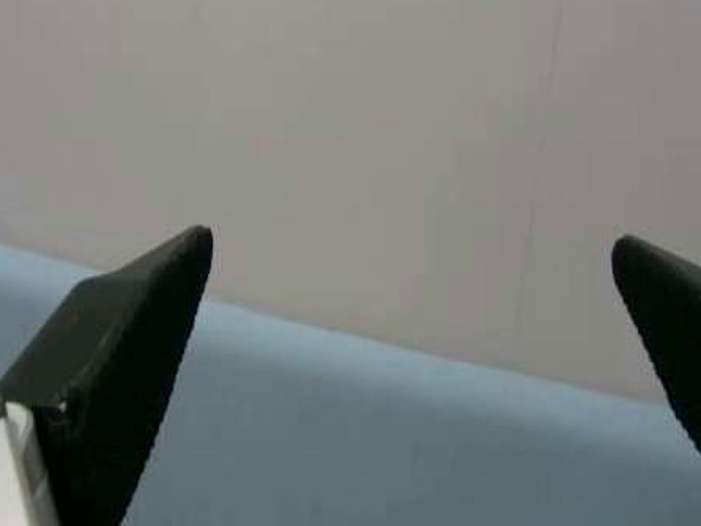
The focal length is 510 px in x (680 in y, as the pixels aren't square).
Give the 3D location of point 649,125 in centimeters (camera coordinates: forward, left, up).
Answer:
(41.9, -25.3, 8.7)

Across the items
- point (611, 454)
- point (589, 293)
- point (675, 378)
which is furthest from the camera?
point (589, 293)

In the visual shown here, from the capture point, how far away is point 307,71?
458 mm

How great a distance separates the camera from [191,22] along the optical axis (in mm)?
471

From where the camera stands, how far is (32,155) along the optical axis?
50.8 cm

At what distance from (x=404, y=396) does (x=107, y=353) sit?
279 millimetres

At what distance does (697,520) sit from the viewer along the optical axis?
1.010ft

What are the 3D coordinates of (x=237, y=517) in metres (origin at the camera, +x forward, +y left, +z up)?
(0.370, 0.081, -0.136)

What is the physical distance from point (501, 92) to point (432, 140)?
0.067 metres

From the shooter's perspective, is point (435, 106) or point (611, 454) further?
point (435, 106)

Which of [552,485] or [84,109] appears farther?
[84,109]

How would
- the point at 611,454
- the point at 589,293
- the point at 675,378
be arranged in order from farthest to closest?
the point at 589,293, the point at 611,454, the point at 675,378

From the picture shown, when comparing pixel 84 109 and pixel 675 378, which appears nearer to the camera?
pixel 675 378

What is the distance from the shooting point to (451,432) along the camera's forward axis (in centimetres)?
33.9

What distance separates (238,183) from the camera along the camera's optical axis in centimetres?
47.7

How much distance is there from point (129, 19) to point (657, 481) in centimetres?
51.1

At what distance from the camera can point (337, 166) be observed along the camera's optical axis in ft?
1.511

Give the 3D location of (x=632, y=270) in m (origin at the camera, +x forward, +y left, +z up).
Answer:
(0.114, -0.065, -0.001)

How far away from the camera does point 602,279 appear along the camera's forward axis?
436 mm

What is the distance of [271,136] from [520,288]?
246mm

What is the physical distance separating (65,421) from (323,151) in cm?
39.7

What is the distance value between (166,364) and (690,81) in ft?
1.520

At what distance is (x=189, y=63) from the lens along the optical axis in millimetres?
474
